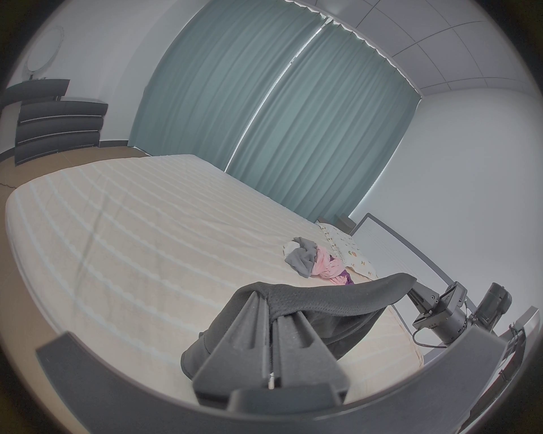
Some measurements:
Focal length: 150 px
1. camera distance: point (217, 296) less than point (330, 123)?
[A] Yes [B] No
A
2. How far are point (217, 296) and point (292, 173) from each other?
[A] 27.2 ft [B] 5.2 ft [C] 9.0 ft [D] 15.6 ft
B
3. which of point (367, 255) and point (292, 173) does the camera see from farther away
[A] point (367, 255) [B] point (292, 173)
B
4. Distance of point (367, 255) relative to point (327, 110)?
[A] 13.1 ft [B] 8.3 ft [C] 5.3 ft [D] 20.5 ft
C
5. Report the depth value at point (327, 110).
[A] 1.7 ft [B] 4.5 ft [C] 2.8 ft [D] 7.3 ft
B
